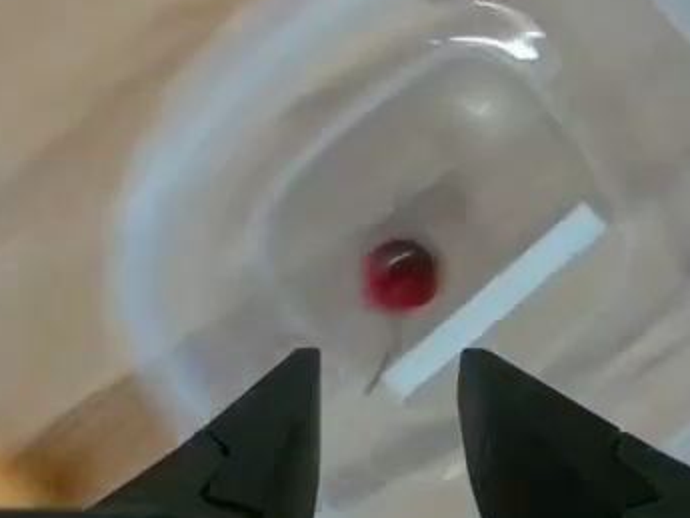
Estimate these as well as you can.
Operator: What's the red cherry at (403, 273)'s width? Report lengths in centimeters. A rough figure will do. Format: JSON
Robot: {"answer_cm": 2}
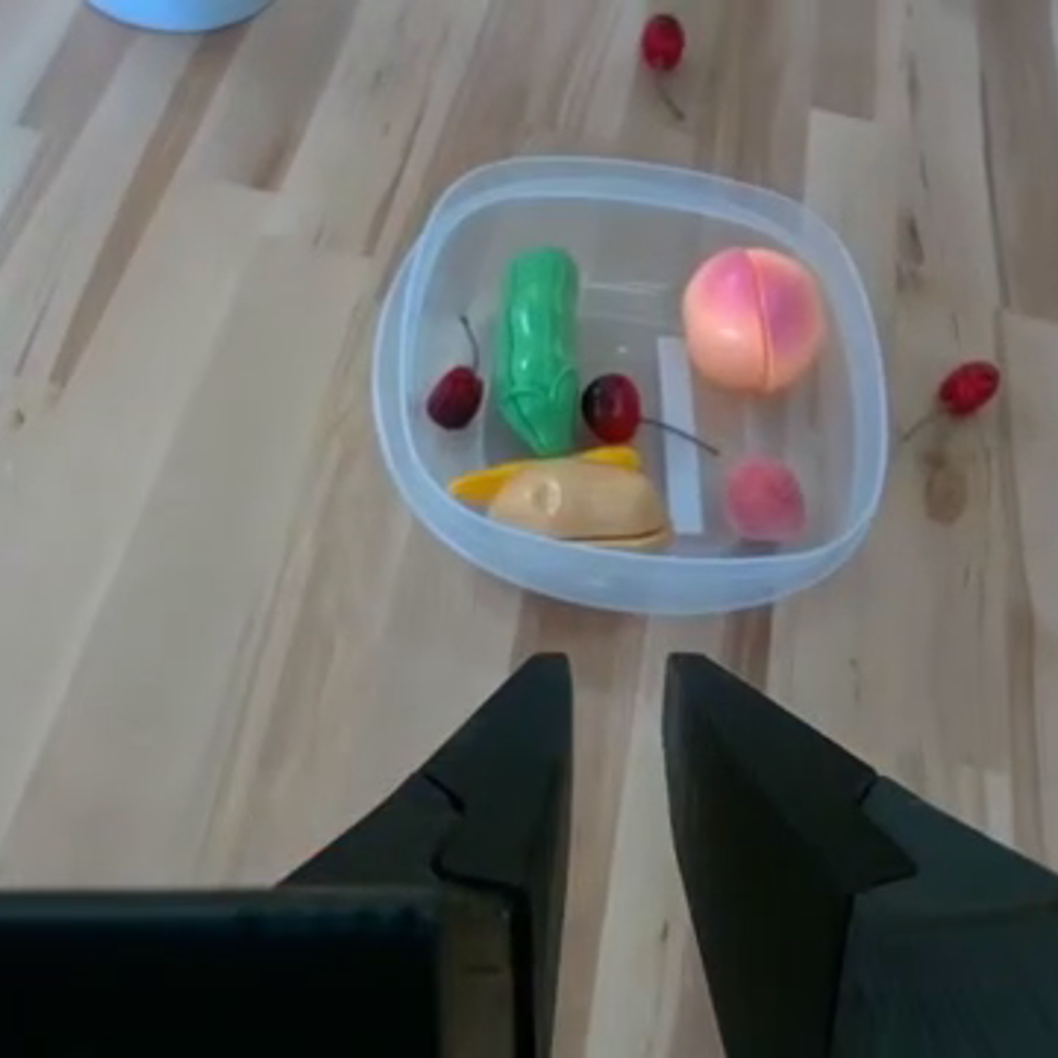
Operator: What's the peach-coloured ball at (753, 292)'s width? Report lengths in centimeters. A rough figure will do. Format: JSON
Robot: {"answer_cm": 5}
